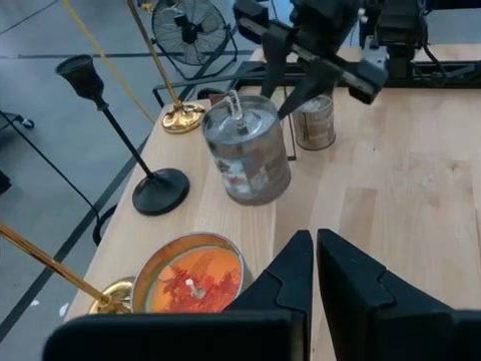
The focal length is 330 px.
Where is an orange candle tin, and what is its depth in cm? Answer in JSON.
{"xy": [193, 277], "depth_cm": 21.8}
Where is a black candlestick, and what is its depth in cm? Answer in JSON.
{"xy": [160, 192], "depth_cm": 37.3}
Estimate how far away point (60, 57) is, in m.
3.272
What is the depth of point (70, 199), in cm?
197.2
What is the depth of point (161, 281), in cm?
22.2
